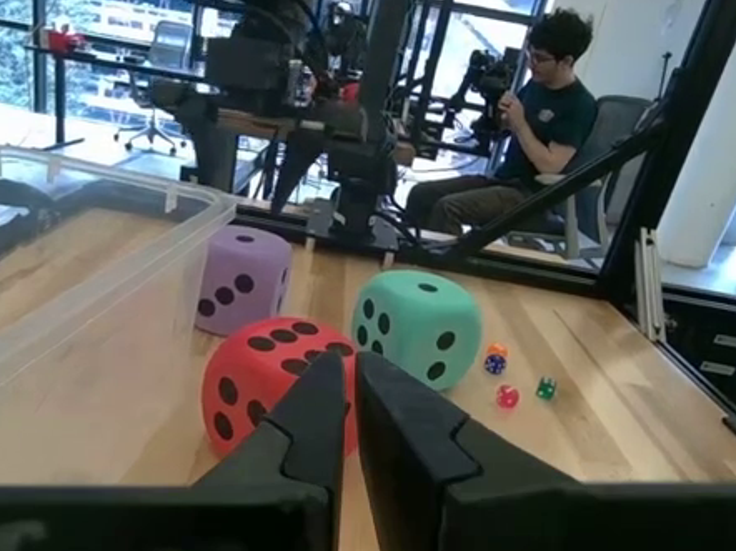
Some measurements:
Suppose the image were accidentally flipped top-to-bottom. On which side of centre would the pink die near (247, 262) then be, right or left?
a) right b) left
b
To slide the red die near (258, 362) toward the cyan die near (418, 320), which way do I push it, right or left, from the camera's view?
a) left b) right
b
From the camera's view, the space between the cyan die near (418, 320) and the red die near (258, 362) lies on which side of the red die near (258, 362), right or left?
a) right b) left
a
